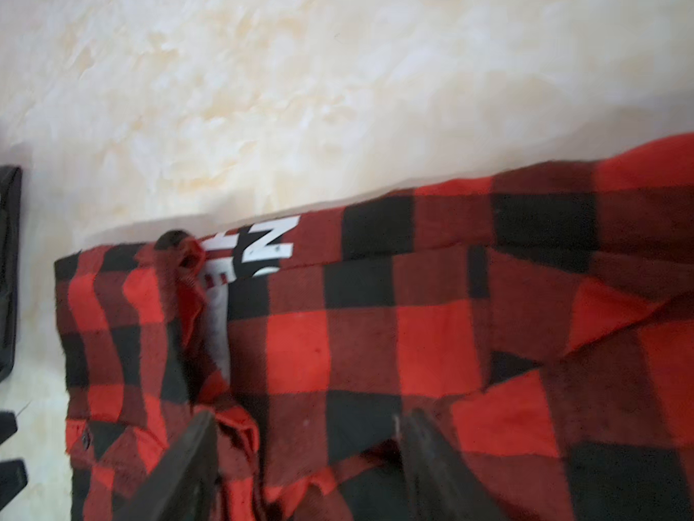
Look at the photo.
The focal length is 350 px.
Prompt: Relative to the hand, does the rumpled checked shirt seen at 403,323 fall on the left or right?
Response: Right for the rumpled checked shirt seen at 403,323.

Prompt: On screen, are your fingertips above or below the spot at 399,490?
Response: In the image, the fingertips are above the spot at 399,490.

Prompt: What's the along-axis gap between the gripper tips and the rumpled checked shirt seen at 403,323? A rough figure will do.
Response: It's 3 in.

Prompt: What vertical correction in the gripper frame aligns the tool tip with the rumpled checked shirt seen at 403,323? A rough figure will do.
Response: It's 1 in down in the gripper's frame.

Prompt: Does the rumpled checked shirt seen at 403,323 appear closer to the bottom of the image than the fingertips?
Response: No.

